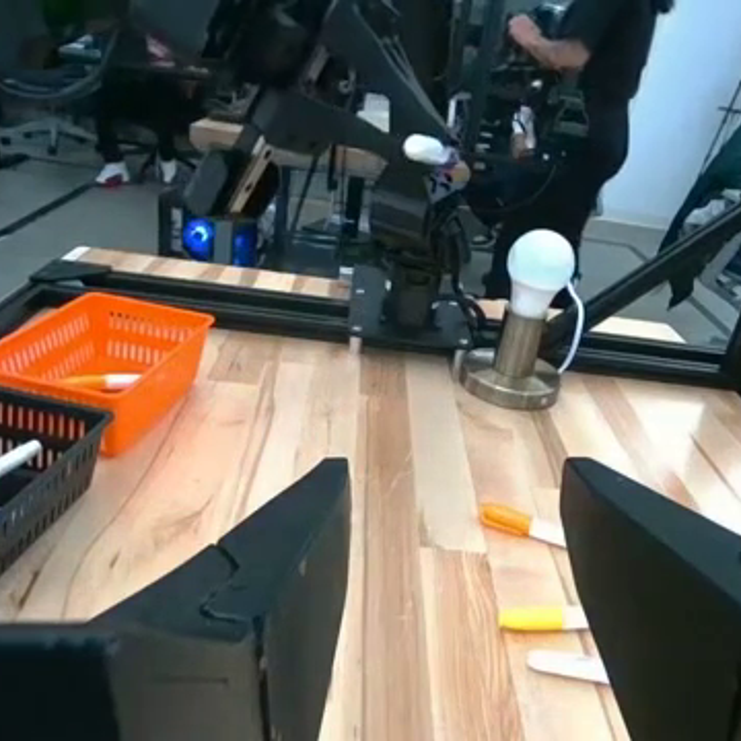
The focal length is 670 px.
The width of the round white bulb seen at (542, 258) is 53 mm.
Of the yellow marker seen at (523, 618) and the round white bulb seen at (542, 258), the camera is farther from the round white bulb.
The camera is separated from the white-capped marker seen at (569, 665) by 351 mm.
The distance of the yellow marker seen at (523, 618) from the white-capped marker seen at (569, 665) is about 35 mm.
